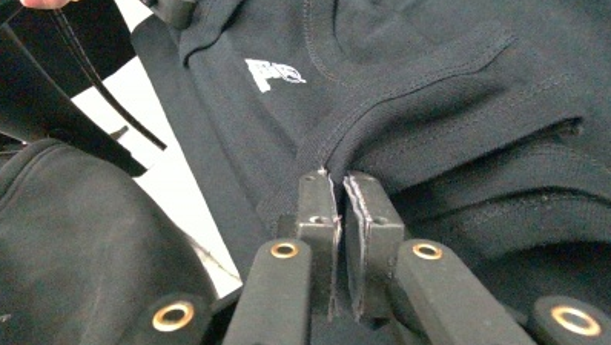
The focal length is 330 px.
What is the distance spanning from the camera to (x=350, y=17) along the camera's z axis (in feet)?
0.527

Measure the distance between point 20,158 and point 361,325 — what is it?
319mm

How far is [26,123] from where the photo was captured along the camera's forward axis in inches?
13.70

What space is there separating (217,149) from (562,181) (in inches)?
6.04

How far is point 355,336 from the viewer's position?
110 millimetres

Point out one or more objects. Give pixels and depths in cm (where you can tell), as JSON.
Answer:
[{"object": "black cable", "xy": [105, 91]}, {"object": "dark garment", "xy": [436, 88], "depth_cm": 9.6}, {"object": "small white logo", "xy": [274, 74], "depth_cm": 16.6}, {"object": "dark sleeve", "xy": [69, 249], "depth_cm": 23.2}]

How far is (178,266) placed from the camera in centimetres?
21.8

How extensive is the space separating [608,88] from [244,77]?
148mm

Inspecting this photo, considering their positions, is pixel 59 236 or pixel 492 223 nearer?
pixel 492 223

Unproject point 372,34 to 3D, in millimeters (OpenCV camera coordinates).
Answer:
(30, -62, 149)

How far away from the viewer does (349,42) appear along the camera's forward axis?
0.523 feet

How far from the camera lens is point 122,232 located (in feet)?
0.756

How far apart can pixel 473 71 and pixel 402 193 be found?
0.041 metres

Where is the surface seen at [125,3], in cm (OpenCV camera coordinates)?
(-15.6, -14.6, 28.4)

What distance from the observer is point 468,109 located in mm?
95

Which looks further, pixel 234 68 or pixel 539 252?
pixel 234 68

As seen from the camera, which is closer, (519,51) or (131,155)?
(519,51)

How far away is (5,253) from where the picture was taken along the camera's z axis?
0.237m
